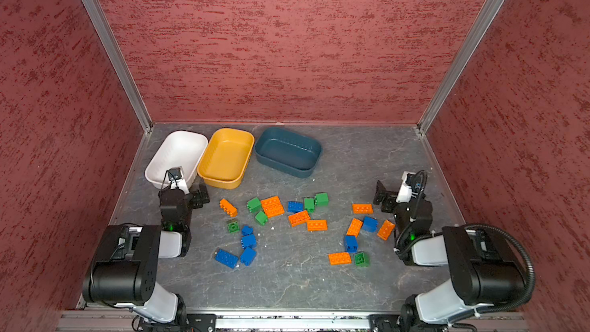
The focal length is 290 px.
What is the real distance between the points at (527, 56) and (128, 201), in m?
1.292
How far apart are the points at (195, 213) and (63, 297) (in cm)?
41.0
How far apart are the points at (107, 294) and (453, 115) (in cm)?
117.9
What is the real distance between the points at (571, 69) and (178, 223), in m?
0.988
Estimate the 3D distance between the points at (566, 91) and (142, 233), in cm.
95.8
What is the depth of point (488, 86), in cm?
90.6
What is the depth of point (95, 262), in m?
0.472
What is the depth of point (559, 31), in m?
0.681
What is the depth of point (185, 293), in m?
0.822
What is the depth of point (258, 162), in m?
1.104
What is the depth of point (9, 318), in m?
0.629
